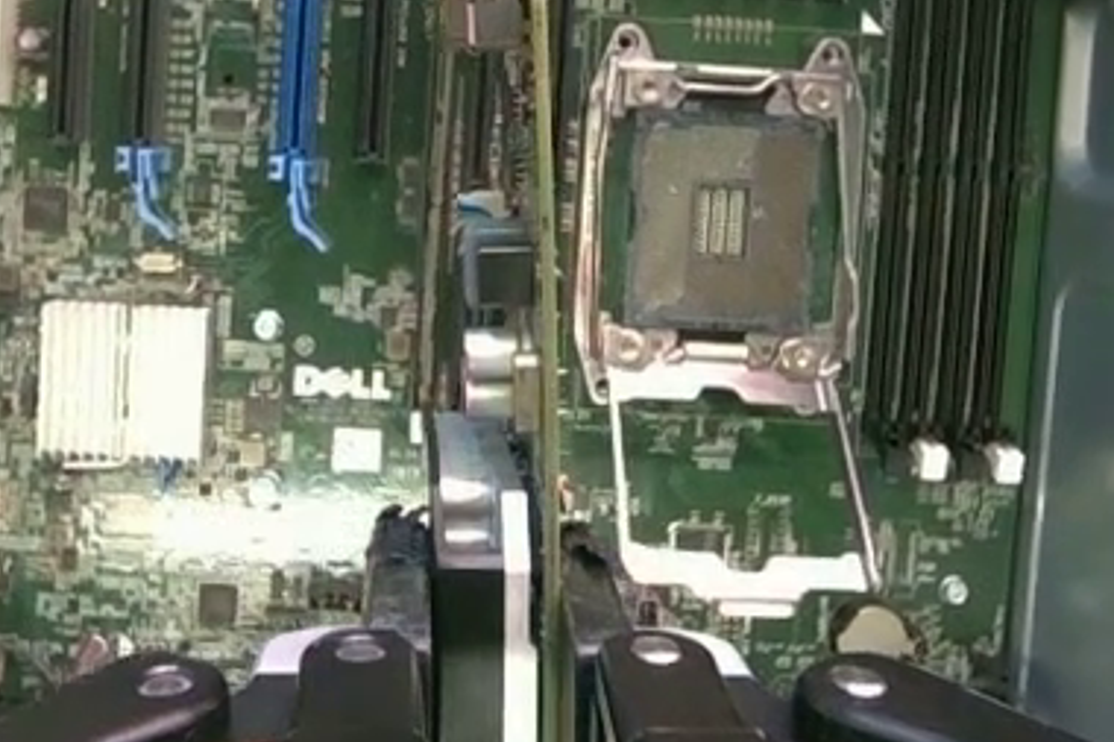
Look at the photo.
(1) the open CPU socket how wide
(Unit: inches)
Solution: Somewhere near 3.0 inches.
(2) Estimate depth: the green motherboard. (Unit: inches)
Solution: The green motherboard sits about 12.5 inches away.
